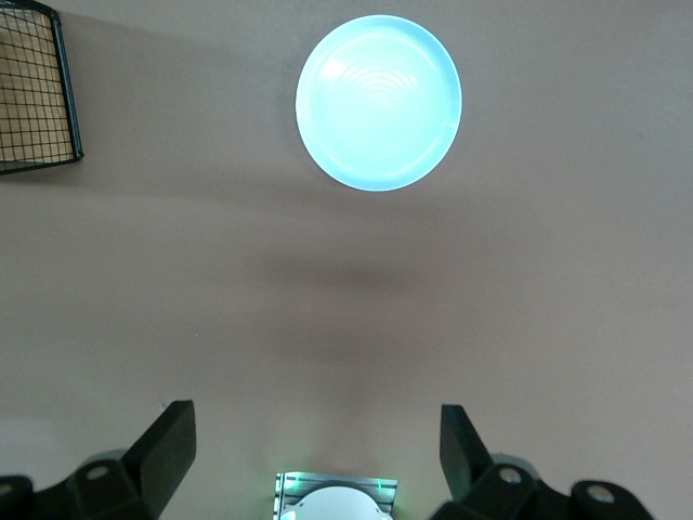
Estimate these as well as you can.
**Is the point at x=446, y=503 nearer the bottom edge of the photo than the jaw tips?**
yes

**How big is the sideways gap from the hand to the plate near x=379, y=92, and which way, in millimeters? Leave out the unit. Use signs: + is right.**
49

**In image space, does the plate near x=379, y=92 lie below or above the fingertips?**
above

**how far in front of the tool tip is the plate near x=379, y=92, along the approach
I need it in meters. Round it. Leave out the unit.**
0.34

